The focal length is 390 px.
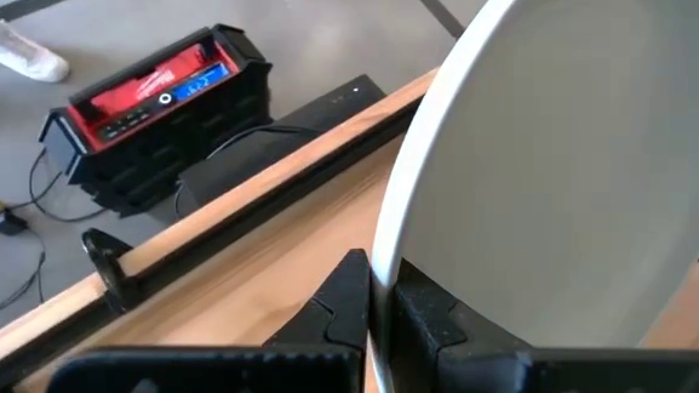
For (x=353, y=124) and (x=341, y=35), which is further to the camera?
(x=341, y=35)

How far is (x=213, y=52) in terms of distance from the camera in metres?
0.952

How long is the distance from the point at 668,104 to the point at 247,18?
1575mm

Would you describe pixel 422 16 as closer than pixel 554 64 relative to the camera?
No

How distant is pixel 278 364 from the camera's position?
0.035 meters

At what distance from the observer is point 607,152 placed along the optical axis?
0.470ft

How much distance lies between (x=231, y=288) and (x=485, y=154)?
0.301m

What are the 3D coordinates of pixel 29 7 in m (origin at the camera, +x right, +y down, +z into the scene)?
(-1.148, -0.676, 1.378)

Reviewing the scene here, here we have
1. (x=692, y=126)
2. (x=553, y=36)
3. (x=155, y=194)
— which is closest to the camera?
(x=553, y=36)

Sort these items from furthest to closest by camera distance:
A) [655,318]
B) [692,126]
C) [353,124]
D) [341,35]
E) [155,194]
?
[341,35]
[155,194]
[353,124]
[655,318]
[692,126]

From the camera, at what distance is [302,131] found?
81.2cm

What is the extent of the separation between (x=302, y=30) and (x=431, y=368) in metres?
1.602

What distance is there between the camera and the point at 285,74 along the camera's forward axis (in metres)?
1.432

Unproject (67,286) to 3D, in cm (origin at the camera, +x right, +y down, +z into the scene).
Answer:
(-80.3, 25.7, 108.5)

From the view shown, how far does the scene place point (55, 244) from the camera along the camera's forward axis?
112.2 centimetres

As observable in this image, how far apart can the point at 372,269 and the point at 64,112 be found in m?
0.985

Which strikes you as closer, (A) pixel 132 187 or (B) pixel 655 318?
(B) pixel 655 318

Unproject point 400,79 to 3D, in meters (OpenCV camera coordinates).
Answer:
(0.192, -0.443, 1.498)

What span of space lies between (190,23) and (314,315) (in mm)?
1639

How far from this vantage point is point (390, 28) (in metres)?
1.575

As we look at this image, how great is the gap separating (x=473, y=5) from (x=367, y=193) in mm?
1600

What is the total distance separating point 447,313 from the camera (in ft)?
0.229

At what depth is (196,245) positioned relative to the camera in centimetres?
35.4
